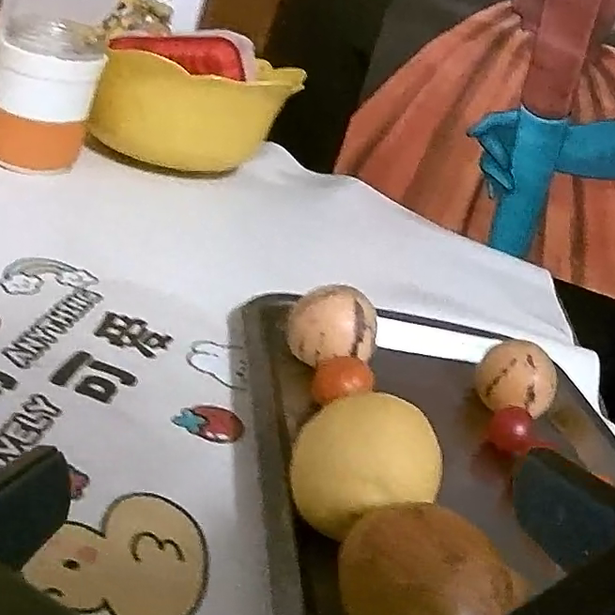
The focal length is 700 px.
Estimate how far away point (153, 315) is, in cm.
36.5
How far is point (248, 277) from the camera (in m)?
0.447
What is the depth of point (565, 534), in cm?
11.5
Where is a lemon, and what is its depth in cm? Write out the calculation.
Position in the image: (366, 453)
Opposite edges: (291, 489), (433, 430)
Apparent span = √((433 - 291)² + (489 - 430)²) = 154 px
Physical span ≈ 5.6 cm
Distance from the camera = focal length · physical span / apparent span = 700 · 5.6 / 154 = 25.5 cm
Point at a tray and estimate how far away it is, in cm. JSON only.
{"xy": [423, 360], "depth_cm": 40.8}
